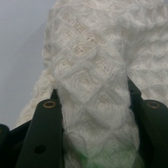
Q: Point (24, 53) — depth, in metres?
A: ~0.136 metres
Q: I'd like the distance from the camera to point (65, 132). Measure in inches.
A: ~2.6 inches
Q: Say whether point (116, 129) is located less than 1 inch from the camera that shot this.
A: No
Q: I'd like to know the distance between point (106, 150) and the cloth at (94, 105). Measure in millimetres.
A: ~20 millimetres
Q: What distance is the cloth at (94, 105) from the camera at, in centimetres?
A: ~6.6 centimetres
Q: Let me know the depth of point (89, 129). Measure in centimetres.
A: ~6.5 centimetres
